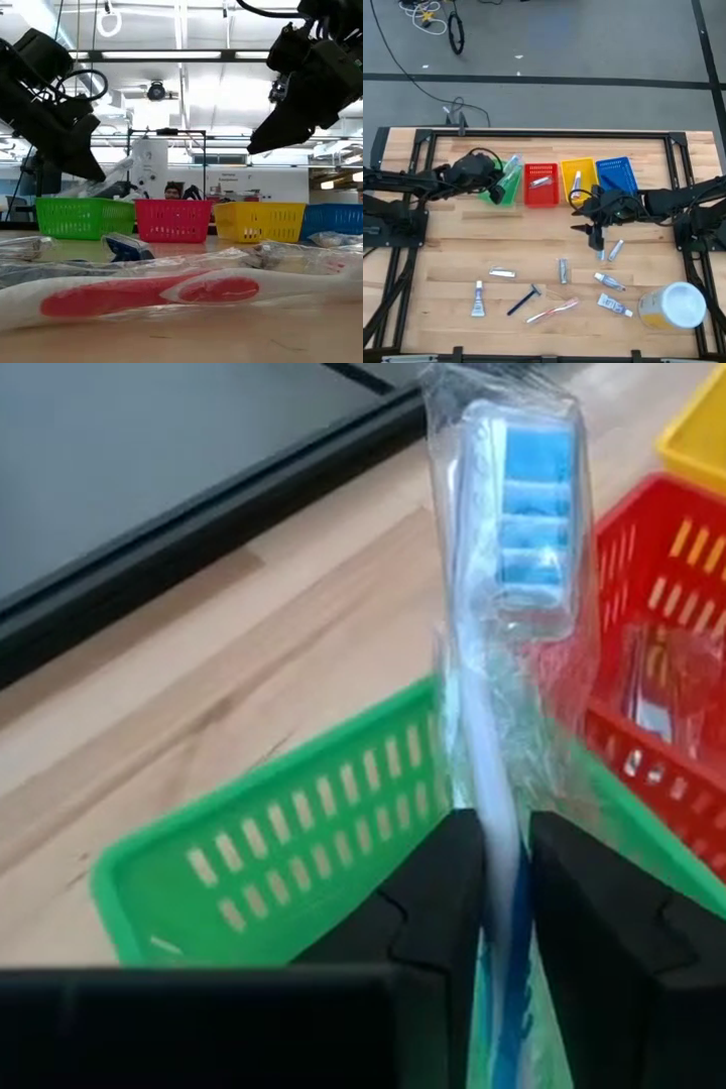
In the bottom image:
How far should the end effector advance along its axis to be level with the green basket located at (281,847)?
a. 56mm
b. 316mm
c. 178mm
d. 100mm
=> a
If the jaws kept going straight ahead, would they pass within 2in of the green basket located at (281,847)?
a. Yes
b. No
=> b
